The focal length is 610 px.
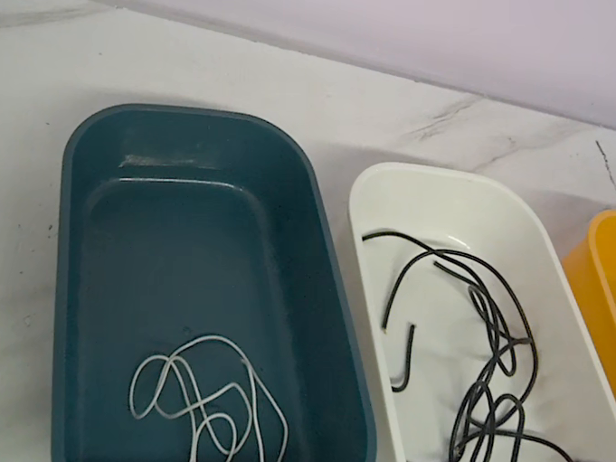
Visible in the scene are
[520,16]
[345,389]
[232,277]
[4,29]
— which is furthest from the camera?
[520,16]

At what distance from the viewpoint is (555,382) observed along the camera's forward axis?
1.470 ft

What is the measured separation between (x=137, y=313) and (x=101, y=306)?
0.022 meters

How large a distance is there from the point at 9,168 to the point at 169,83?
0.482ft

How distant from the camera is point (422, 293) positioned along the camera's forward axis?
0.480 metres

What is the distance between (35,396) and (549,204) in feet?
1.532

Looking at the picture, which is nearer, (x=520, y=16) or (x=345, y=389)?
(x=345, y=389)

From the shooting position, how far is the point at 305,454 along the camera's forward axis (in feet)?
1.246

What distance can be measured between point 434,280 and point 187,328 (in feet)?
0.661

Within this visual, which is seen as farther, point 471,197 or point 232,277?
point 471,197

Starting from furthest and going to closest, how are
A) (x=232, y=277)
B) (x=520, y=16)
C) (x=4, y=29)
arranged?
(x=520, y=16) > (x=4, y=29) > (x=232, y=277)

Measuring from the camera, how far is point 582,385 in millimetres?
430

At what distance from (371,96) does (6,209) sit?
33.9 cm

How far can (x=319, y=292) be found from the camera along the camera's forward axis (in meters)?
0.390

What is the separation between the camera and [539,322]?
0.466 metres

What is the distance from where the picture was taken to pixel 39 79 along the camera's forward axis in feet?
1.465

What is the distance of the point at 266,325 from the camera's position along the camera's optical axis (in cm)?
41.5

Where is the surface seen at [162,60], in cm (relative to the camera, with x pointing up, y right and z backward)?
(13.8, -12.7, -50.3)

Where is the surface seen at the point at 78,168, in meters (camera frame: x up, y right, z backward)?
(0.037, -0.142, -0.363)

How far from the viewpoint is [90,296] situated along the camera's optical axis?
37.7 cm

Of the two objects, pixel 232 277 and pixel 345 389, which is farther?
pixel 232 277

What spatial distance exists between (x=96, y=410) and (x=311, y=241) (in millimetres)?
158

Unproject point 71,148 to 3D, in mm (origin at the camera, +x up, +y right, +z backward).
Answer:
(46, -141, -350)
